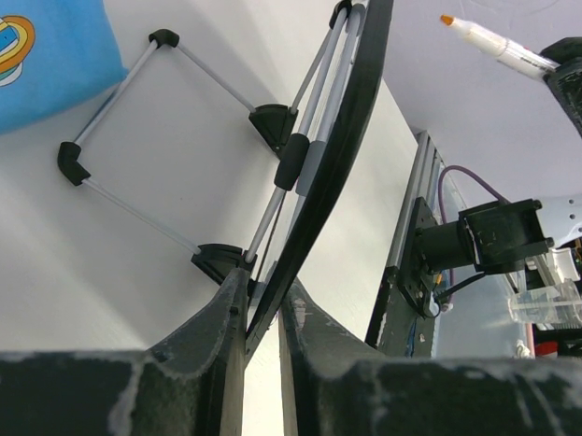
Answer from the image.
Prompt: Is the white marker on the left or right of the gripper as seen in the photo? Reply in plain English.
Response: Right, as far as I can tell.

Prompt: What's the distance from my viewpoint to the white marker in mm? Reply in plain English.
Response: Approximately 181 mm.

